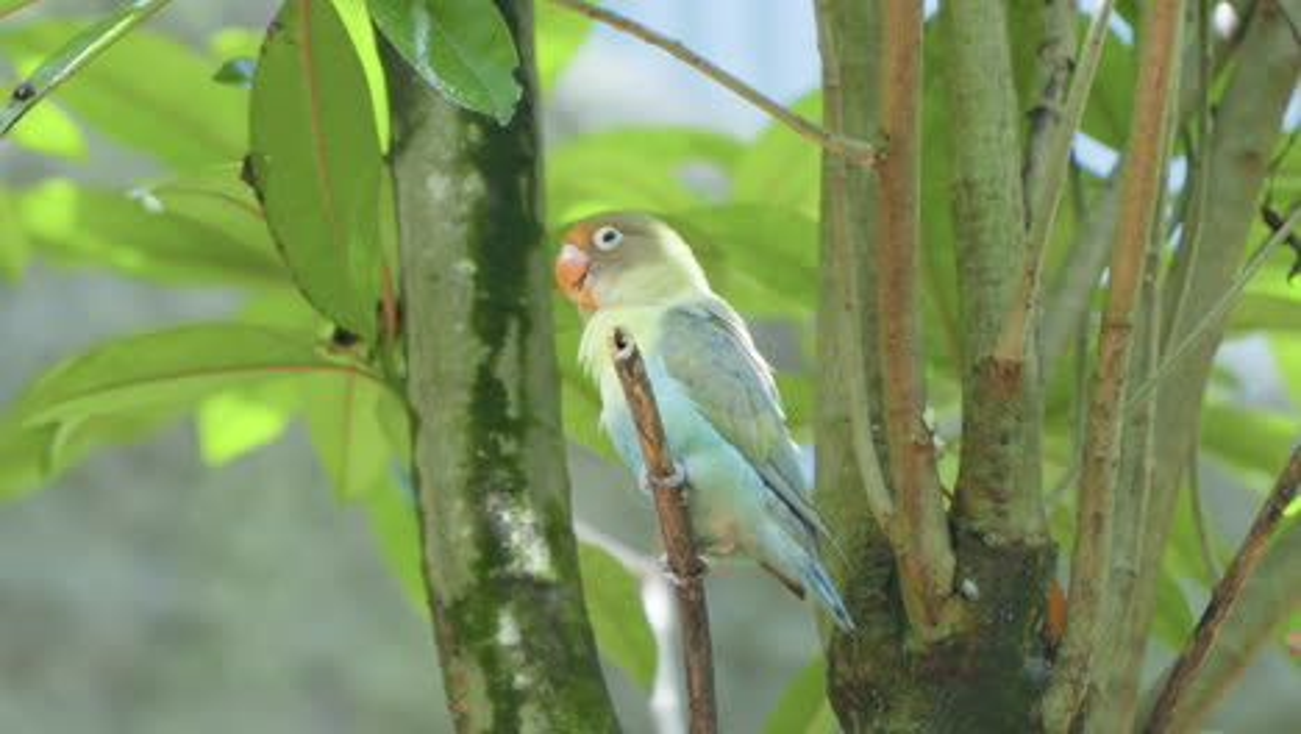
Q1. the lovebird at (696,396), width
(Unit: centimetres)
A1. 5.0 centimetres.

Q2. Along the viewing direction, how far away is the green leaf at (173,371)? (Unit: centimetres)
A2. 83.8 centimetres.

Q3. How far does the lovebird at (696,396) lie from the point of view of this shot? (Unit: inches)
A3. 31.7 inches.

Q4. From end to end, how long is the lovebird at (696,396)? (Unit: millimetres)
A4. 145 millimetres.

